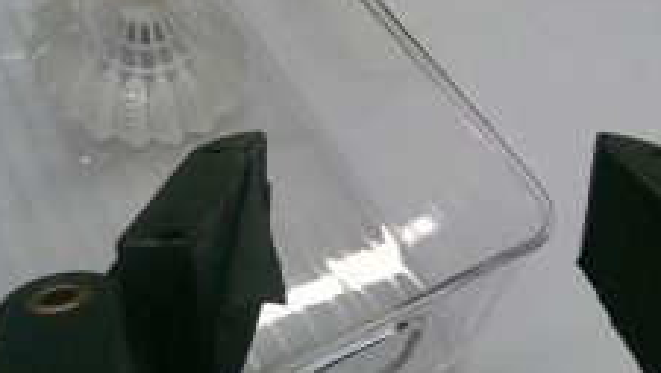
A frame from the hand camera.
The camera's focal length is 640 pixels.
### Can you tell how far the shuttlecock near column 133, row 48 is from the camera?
245 millimetres

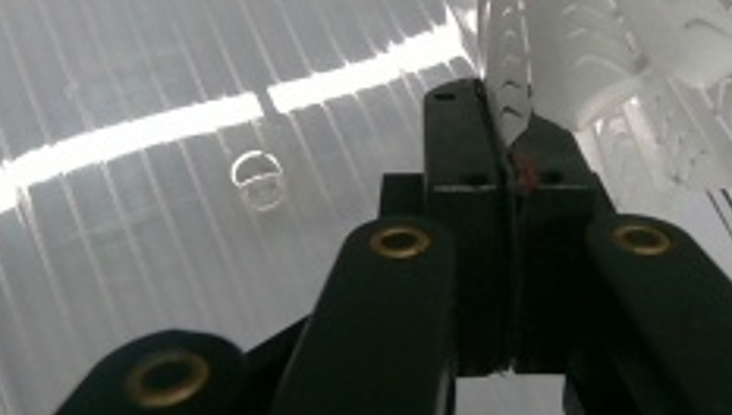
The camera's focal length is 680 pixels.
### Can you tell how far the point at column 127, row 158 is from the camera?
195 millimetres

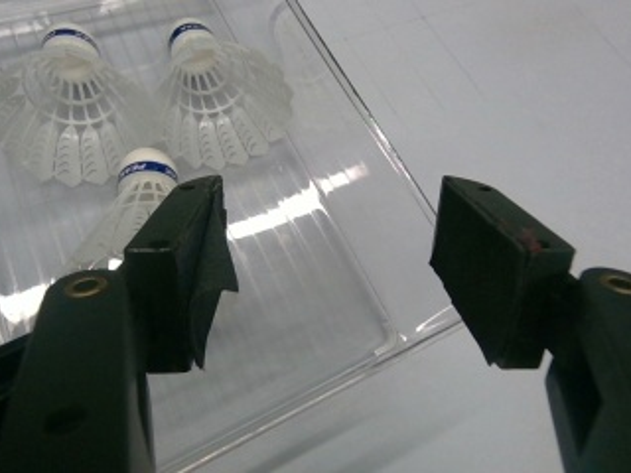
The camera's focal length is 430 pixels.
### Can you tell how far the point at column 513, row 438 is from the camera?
189 millimetres

